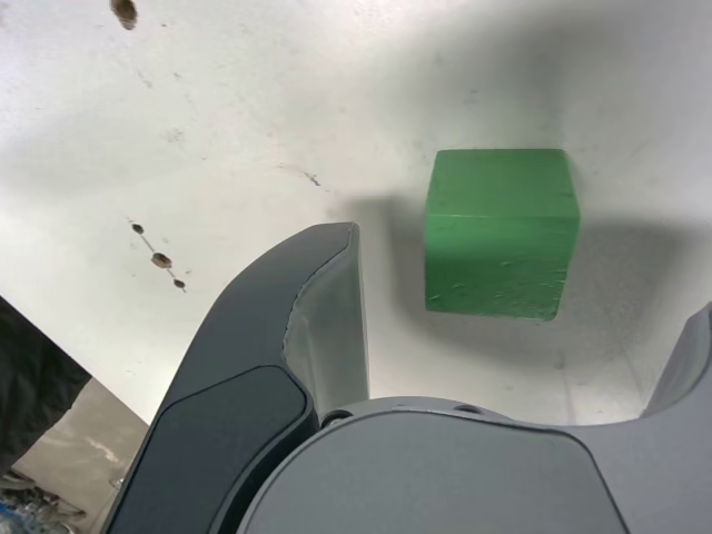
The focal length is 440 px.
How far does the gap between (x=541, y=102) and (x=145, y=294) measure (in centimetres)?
22.1

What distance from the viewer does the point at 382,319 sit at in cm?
21.2

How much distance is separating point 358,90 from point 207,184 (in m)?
0.079

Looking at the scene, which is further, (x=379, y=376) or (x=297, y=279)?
(x=379, y=376)

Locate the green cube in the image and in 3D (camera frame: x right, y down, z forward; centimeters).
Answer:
[501, 231], at (4.1, -1.0, 11.9)

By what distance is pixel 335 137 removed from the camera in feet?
0.508

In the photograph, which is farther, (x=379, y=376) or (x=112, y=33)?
(x=379, y=376)

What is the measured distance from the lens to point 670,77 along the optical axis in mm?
118

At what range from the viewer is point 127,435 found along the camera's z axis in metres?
2.999

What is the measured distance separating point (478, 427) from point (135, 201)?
19.3cm

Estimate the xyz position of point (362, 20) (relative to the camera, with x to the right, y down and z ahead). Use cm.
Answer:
(0.3, -7.3, 12.8)

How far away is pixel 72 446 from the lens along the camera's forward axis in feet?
11.150

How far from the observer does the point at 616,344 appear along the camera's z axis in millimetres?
184

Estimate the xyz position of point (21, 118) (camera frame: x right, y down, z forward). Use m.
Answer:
(-0.143, -0.064, 0.185)

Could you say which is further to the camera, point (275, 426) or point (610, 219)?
point (610, 219)

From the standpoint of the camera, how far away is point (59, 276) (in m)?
0.258

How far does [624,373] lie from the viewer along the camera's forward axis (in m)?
0.194

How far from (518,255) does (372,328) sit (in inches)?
4.28
